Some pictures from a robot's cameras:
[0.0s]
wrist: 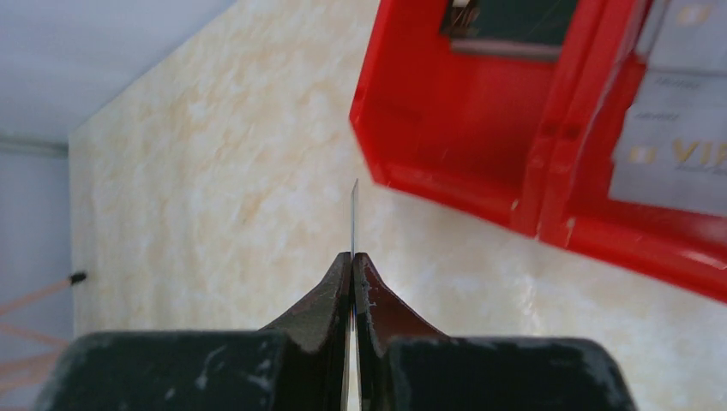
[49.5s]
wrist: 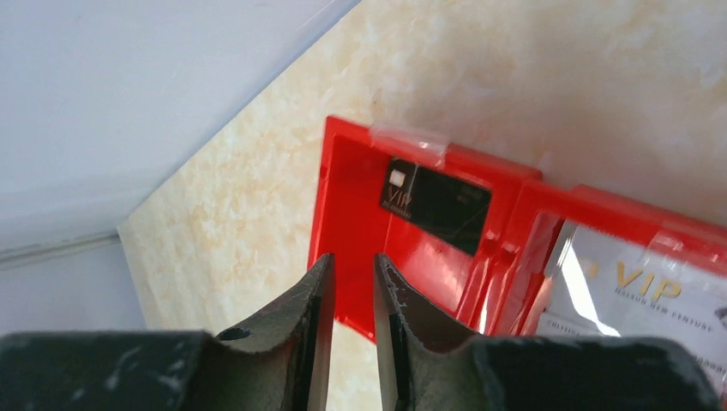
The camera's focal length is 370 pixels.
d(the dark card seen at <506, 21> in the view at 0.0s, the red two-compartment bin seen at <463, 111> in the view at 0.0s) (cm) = 6.3
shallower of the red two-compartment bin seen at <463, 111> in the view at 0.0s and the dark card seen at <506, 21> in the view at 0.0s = dark card
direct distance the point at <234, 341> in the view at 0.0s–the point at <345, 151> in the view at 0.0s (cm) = 31.1
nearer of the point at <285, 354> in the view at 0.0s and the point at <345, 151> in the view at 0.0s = point at <285, 354> in the view at 0.0s
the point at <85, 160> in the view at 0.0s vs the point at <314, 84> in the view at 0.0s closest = point at <314, 84> in the view at 0.0s
